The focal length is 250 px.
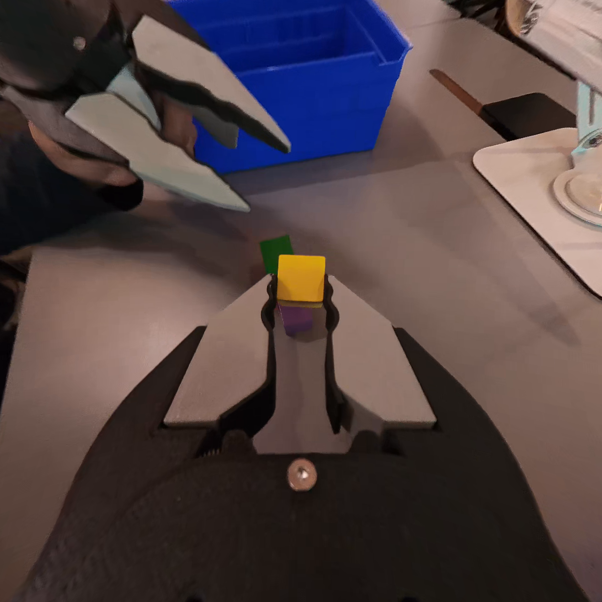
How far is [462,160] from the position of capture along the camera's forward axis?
31.2 cm

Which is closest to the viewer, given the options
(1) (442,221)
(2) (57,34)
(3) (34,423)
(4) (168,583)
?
(4) (168,583)

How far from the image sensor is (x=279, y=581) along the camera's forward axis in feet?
0.124

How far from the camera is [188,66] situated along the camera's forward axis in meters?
0.139

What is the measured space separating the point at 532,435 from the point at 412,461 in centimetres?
19.9

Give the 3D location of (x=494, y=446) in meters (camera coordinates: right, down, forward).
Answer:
(0.045, 0.034, 0.058)

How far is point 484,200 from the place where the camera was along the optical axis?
282 millimetres

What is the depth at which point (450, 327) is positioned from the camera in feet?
0.719

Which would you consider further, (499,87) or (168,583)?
(499,87)

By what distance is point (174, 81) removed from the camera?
0.455 ft

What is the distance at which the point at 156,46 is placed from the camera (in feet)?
0.452

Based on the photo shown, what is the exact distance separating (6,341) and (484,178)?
58.2 centimetres

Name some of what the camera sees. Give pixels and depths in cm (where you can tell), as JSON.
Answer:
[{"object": "yellow cube", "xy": [301, 277], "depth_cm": 13.4}, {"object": "blue bin", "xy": [309, 91], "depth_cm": 25.0}, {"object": "purple cube", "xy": [297, 320], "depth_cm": 20.1}, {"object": "green cube", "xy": [272, 256]}]

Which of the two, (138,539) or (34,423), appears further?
(34,423)

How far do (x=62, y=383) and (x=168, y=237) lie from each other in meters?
0.163

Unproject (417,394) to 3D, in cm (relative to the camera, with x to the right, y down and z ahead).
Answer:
(3.2, 2.6, 7.0)

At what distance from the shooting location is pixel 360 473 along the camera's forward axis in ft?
0.164

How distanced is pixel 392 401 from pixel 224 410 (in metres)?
0.045
